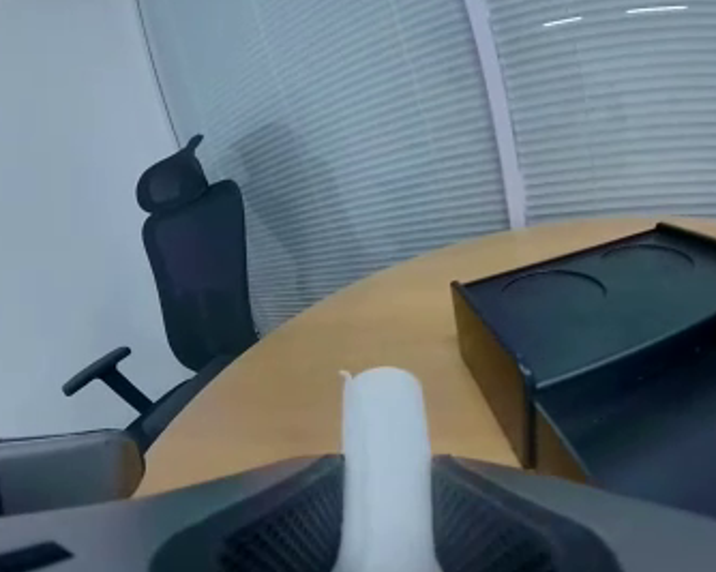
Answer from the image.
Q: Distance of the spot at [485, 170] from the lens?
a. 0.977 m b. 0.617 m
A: b. 0.617 m
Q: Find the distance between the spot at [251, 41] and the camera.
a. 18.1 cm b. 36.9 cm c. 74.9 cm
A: c. 74.9 cm
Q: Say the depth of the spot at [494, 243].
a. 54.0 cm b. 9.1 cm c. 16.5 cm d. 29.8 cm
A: a. 54.0 cm
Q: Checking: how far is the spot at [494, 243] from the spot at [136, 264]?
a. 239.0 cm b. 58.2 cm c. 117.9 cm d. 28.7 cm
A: c. 117.9 cm
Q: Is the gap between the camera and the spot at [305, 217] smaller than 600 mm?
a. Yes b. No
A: b. No
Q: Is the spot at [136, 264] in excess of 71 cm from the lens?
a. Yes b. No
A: a. Yes
